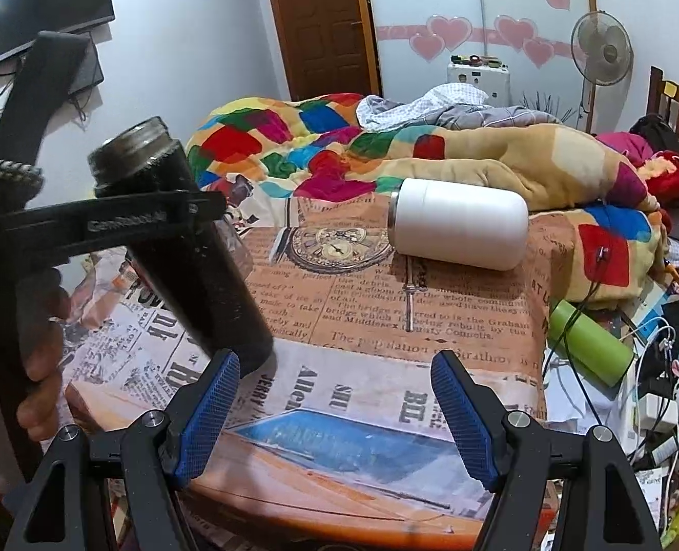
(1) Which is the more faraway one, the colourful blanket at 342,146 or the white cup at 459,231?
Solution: the colourful blanket
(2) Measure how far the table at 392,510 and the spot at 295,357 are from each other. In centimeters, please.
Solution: 16.3cm
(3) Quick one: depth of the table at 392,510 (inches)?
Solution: 7.1in
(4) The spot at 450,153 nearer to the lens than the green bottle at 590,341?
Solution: nope
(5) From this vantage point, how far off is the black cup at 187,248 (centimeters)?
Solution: 16.5cm
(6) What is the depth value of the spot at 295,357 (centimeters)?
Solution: 28.8cm
